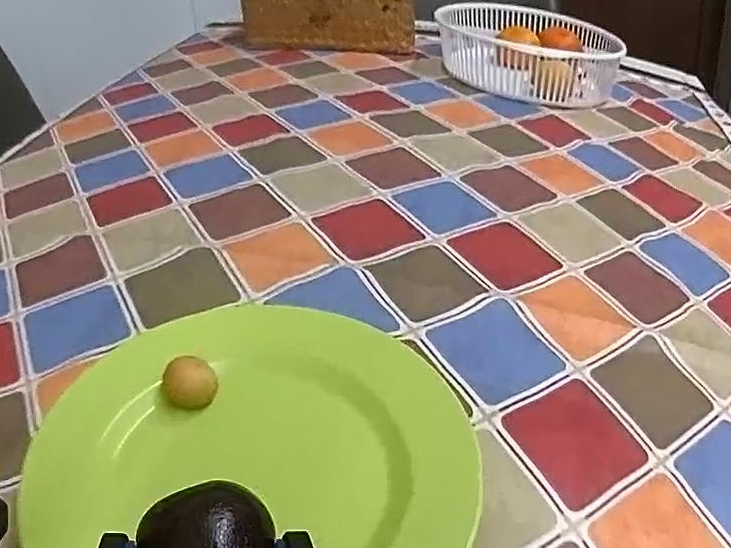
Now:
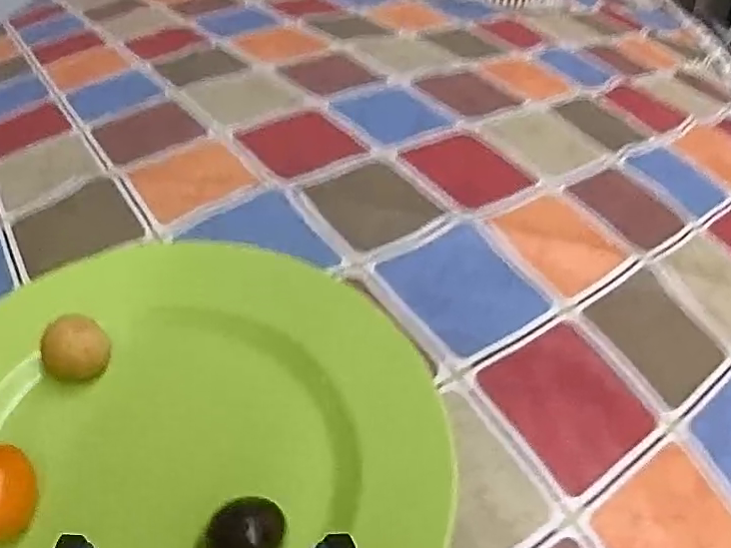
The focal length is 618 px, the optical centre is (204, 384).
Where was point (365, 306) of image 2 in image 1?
[418, 362]
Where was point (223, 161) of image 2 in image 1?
[304, 240]
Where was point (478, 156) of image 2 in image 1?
[515, 242]
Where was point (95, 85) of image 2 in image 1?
[189, 165]
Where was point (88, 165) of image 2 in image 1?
[189, 236]
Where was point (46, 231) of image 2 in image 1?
[155, 289]
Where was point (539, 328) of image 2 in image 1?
[555, 384]
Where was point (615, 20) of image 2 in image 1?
[646, 113]
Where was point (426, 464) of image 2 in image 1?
[460, 477]
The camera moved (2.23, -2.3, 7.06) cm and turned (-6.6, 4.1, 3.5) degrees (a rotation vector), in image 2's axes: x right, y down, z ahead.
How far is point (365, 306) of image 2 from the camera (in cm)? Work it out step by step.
In image 1: (418, 362)
Lens distortion: too large to triangulate
Depth ~ 24.8 cm
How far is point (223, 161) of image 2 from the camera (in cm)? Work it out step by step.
In image 1: (304, 240)
Lens distortion: too large to triangulate
Depth ~ 36.2 cm
